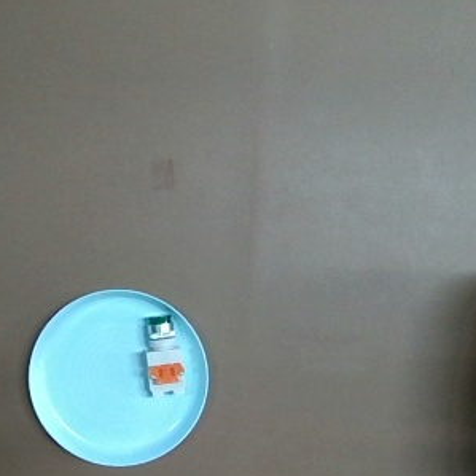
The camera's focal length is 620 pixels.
How wide does the blue plate measure (mm)? Use a full sentence.
Answer: Width-wise, the blue plate comes in at 184 millimeters.
Find the depth of the blue plate. Use mm. Use a full sentence.
Answer: The camera is separated from the blue plate by 648 millimeters.
